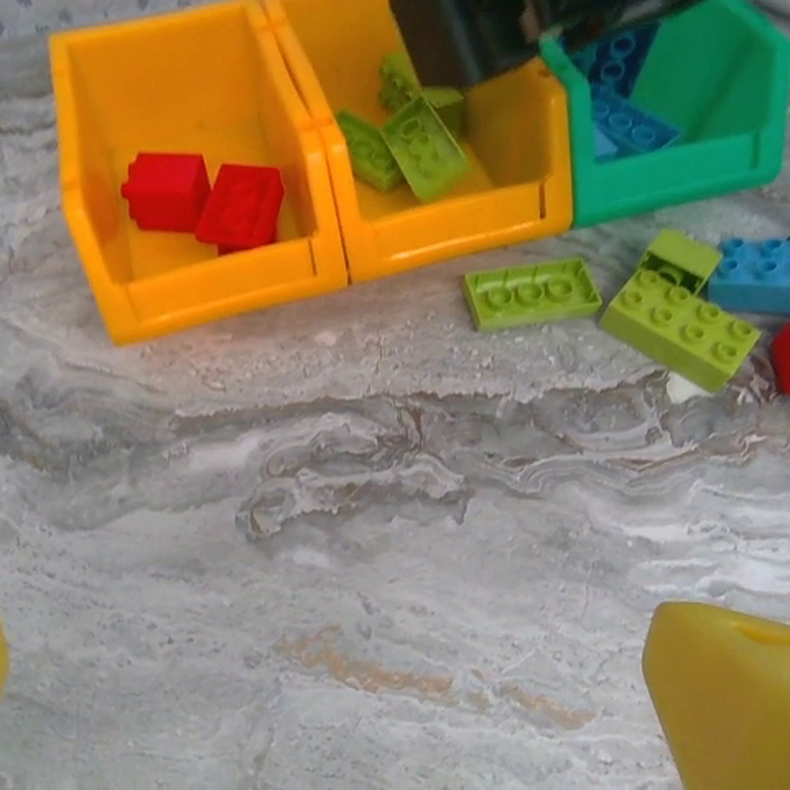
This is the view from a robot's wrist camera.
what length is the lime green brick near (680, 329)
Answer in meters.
I'd say 0.064 meters.
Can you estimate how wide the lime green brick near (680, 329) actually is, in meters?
Looks like 0.037 meters.
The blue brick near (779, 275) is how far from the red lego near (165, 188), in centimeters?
Just about 31.5 centimeters.
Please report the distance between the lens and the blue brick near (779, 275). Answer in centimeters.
I'd estimate 31.0 centimeters.
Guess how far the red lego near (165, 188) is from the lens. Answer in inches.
Maybe 13.9 inches.
